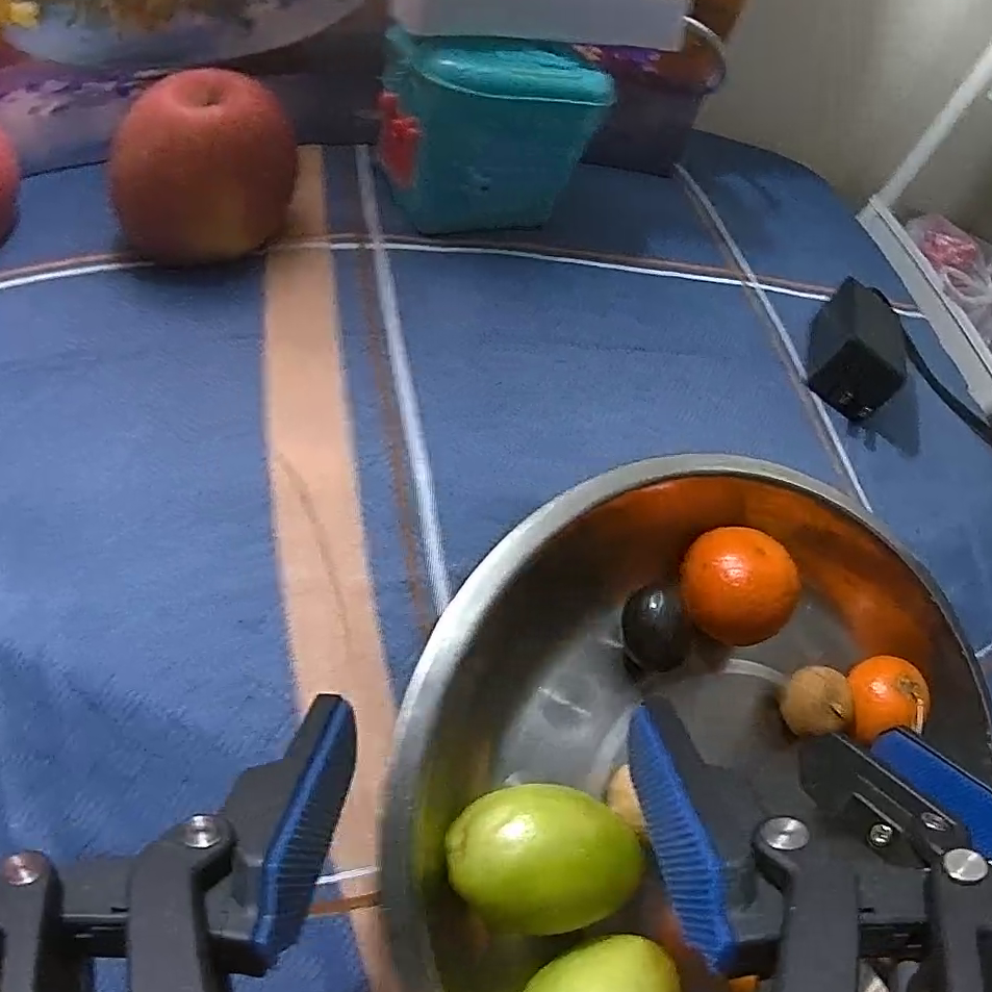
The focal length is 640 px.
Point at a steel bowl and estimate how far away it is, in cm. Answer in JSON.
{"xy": [465, 600], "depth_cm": 15.7}
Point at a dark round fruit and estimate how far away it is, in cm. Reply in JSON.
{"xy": [655, 631], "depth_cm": 18.5}
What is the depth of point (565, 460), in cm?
21.6
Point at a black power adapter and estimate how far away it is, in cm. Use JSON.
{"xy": [856, 360], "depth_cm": 25.4}
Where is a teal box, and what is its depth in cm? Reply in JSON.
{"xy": [491, 131], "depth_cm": 21.0}
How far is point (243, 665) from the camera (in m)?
0.161
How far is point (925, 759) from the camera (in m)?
0.142
